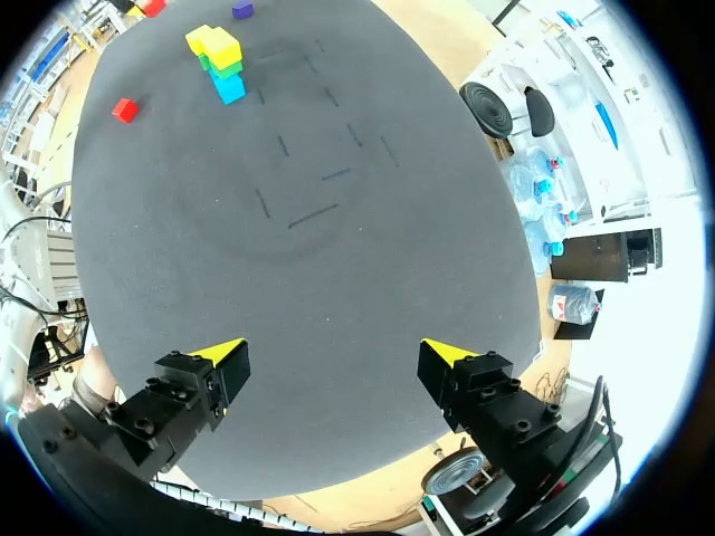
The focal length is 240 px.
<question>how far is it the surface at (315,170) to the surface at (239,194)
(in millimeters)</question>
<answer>I'd say 88 millimeters.</answer>
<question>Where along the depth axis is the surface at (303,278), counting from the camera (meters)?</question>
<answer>About 0.244 meters from the camera.</answer>
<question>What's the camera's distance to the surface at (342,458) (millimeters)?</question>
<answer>It's roughly 244 millimeters from the lens.</answer>
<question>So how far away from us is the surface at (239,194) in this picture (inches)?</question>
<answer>It's about 9.3 inches away.</answer>
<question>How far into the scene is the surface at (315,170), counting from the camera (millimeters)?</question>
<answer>The surface at (315,170) sits about 247 millimeters away.</answer>
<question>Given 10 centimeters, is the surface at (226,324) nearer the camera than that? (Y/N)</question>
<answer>N</answer>
